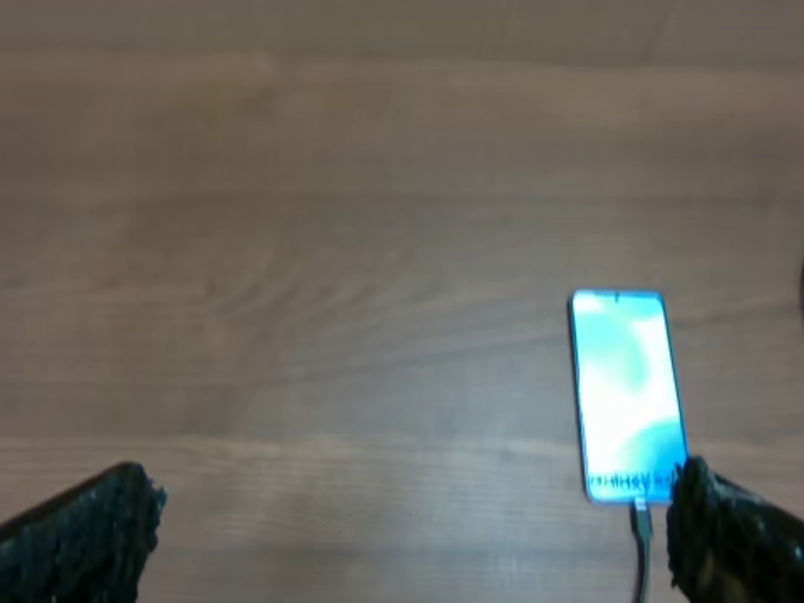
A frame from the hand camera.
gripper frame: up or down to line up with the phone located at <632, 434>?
Down

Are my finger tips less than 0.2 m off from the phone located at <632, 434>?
No

